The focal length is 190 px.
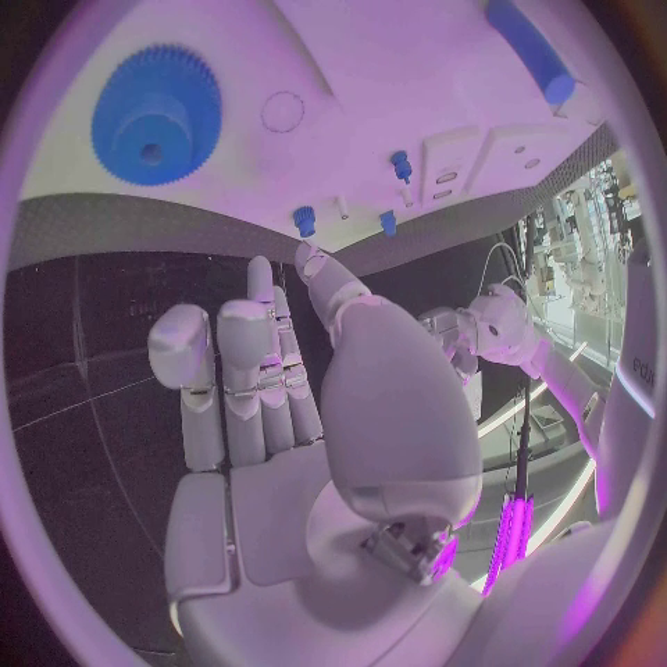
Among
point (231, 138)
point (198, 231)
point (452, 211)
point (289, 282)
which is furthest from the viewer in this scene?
point (289, 282)

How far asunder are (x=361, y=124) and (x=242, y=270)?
773 millimetres

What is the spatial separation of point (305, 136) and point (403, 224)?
0.24m

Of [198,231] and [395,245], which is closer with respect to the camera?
[198,231]

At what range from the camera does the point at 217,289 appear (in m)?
0.66

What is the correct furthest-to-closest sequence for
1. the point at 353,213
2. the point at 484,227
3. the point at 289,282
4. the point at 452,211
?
the point at 289,282 > the point at 484,227 > the point at 452,211 > the point at 353,213

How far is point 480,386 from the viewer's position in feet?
3.36

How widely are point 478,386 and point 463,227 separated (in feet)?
3.65

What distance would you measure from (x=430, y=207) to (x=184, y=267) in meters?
0.73

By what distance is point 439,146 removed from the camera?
10.5 cm

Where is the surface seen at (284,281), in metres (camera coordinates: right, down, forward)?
(-0.220, -0.209, 0.922)

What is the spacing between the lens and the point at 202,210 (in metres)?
0.12

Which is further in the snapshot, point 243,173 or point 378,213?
point 378,213

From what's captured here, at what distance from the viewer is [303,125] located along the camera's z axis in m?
0.08

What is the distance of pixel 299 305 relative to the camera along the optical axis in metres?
0.96

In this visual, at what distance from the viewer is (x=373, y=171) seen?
0.14 metres

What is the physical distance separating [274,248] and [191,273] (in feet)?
1.75

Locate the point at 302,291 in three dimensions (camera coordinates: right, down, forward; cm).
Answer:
(-13.0, -17.2, 94.9)

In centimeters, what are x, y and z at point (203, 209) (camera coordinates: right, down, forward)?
(-9.9, -7.9, 11.8)

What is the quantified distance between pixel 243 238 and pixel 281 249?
76mm

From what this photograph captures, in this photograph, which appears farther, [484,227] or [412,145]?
[484,227]

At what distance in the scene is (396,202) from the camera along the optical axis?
203 mm

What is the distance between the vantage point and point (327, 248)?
308mm
